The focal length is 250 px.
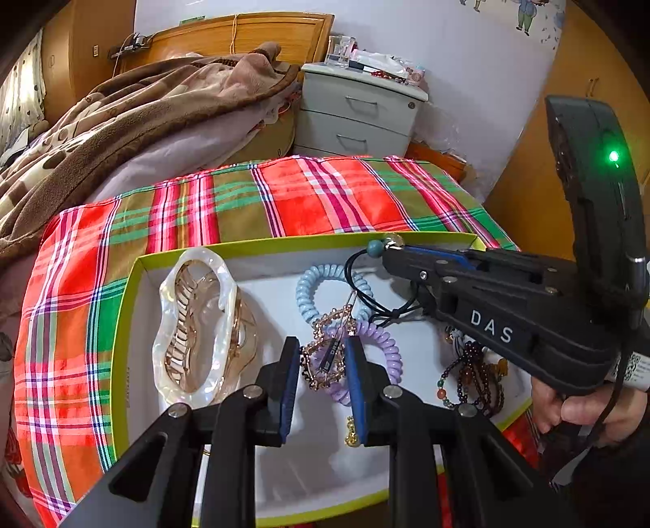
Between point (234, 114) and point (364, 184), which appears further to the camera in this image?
point (234, 114)

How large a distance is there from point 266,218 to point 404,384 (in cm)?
16.3

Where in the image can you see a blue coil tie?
[313, 284]

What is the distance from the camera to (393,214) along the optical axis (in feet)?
0.787

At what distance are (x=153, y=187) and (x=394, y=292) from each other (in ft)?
0.852

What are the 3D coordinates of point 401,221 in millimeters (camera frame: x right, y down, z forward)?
(81, -58, 238)

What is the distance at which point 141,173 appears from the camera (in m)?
0.309

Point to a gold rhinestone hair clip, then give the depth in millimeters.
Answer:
(331, 349), 130 millimeters

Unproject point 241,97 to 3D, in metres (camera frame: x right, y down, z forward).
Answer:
(-0.192, -0.437, 0.461)

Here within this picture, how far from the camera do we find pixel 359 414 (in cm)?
7.4

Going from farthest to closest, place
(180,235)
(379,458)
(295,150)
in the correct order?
(295,150) > (180,235) > (379,458)

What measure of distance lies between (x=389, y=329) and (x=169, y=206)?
0.217m

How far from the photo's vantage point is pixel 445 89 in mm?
809

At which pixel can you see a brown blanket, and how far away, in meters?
(141, 109), 0.309 meters

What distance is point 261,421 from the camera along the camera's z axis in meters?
0.069

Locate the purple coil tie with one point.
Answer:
[381, 345]

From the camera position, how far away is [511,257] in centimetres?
12.6

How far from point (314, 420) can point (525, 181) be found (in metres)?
1.255

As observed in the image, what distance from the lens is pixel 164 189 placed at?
0.697ft

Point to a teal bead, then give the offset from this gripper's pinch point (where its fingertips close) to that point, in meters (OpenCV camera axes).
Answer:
(376, 247), offset (0.038, -0.057, 0.037)

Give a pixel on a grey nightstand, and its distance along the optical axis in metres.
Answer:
[358, 114], 0.667 metres

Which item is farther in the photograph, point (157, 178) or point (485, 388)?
point (157, 178)

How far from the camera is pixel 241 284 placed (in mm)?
164
